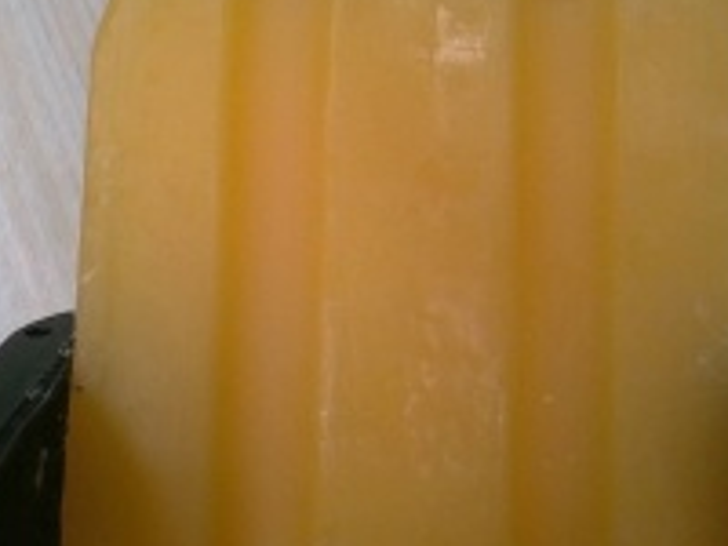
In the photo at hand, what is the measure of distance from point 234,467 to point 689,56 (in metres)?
0.064

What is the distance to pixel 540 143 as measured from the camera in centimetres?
8.3

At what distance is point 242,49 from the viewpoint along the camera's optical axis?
0.273 ft

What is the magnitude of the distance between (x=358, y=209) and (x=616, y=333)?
2.9 cm

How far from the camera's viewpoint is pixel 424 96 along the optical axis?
8.2cm

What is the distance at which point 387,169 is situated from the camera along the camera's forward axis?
0.081 metres

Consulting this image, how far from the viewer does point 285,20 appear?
84mm

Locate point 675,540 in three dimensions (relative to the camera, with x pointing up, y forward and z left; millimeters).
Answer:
(-26, 79, -31)

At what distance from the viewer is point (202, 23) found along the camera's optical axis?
0.271 feet

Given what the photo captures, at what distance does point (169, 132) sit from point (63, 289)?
0.071 meters

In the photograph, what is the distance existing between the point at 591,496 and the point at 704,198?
3.3cm

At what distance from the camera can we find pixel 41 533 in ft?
0.240

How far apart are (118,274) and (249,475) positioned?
2.4cm

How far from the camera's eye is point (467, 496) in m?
0.077

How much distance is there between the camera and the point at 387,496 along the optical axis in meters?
0.076

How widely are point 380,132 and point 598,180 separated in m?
0.023

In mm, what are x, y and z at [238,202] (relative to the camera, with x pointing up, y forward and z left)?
(7, 81, 13)

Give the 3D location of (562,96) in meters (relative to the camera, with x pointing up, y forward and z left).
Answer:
(0.018, 0.084, -0.021)
